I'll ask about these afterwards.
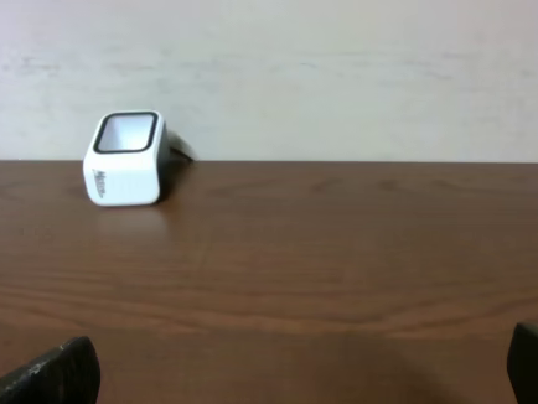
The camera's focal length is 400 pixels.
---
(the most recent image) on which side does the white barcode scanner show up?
Left
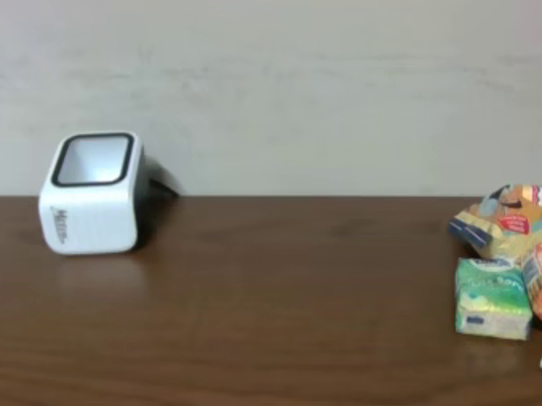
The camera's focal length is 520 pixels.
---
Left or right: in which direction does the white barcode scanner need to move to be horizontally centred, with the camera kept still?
Right
